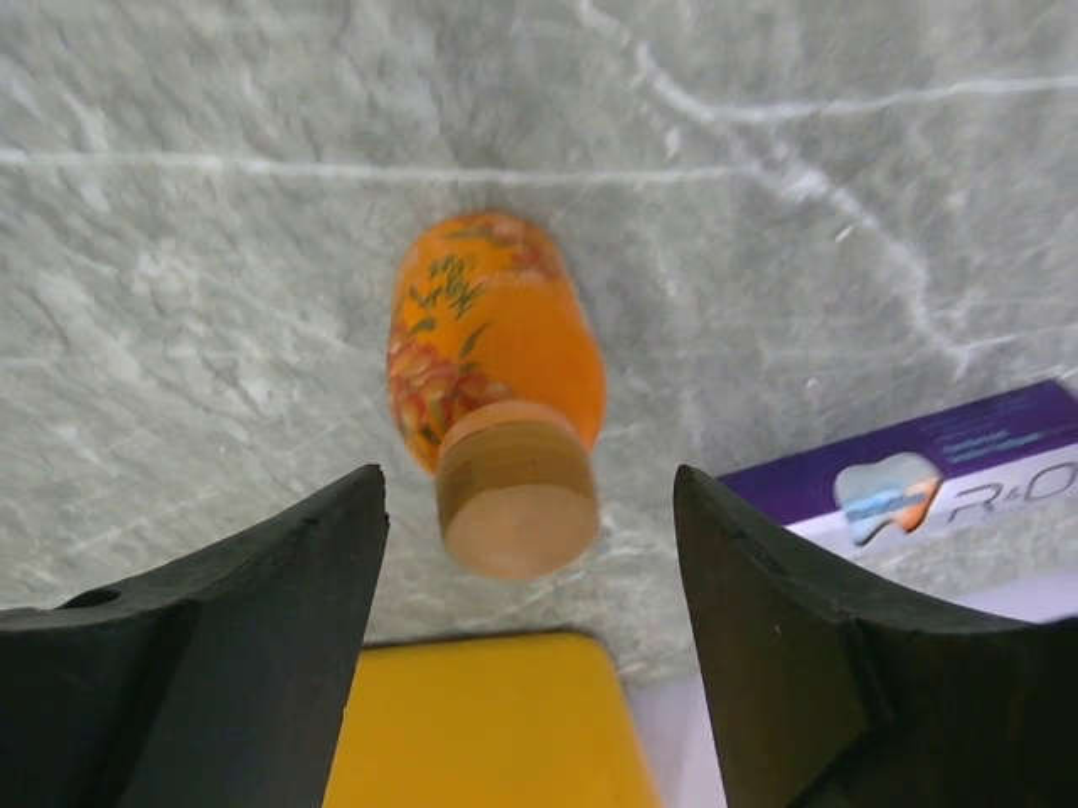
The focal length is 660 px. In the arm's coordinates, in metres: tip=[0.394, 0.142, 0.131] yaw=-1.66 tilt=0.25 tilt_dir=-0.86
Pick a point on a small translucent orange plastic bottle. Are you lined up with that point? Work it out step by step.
Small translucent orange plastic bottle: pixel (492, 357)
Where the gripper would land: (526, 473)
Error right in the picture ≈ -0.004 m
Error up in the picture ≈ 0.009 m
Picture right, in the arm's axes = (cos(yaw), sin(yaw)) = (cos(-1.66), sin(-1.66)) = (-0.089, -0.996)
Picture up, in the arm's axes = (-sin(yaw), cos(yaw)) = (0.996, -0.089)
Move = error right * picture right + error up * picture up = -0.004 * (-0.089, -0.996) + 0.009 * (0.996, -0.089) = (0.009, 0.003) m
New position = tip + move = (0.394, 0.142) + (0.009, 0.003) = (0.403, 0.145) m
Length of the move = sqrt(0.009^2 + 0.003^2) = 0.009 m
Lined up (within 0.02 m)? 0.009 < 0.02, so yes
